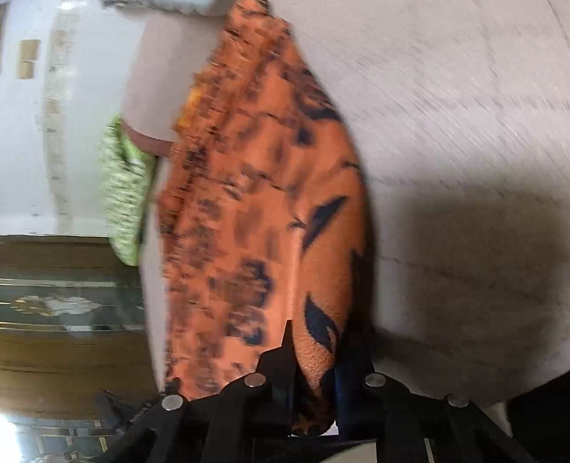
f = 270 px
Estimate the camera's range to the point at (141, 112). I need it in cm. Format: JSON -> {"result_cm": 67.0}
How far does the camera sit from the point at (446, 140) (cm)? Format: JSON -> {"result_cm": 7.8}
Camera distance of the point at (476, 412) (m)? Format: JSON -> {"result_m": 0.048}
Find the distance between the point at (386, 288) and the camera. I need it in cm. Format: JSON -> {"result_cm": 9.8}
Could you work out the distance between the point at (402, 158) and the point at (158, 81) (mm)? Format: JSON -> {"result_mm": 735}
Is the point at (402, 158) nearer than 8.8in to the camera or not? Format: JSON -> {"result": true}
